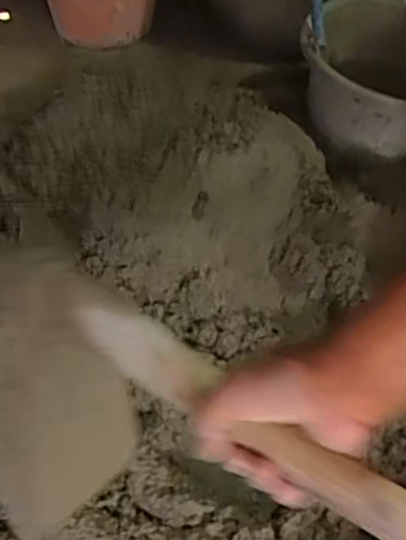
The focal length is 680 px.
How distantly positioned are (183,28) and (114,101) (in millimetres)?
480

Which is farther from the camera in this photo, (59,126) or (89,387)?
(59,126)

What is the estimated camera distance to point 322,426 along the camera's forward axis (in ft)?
1.363

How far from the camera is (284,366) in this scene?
410 millimetres

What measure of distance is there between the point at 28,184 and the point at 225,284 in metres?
0.294

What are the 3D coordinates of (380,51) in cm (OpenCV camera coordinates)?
(32.6, -40.1, 121.9)

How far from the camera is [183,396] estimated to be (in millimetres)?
472

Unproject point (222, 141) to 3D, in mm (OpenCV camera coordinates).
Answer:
(28, -187, 977)

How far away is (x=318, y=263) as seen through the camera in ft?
3.230

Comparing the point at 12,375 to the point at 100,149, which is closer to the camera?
the point at 12,375

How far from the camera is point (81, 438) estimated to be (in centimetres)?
62.1

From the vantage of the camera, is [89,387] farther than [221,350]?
No

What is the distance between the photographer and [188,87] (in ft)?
3.736

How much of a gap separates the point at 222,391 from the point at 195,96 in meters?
0.767

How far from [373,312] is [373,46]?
962 millimetres

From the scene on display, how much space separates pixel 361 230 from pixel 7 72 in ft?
2.280

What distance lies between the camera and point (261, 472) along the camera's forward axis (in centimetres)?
43.6

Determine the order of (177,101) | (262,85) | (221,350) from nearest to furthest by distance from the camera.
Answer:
(221,350), (177,101), (262,85)

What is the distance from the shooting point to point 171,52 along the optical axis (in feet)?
4.252

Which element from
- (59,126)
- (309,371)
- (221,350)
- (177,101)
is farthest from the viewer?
(177,101)

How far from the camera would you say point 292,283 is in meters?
0.984

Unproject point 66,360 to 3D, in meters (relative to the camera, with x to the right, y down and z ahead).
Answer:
(-0.118, 0.078, 0.598)

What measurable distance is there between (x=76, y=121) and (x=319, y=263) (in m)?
0.410
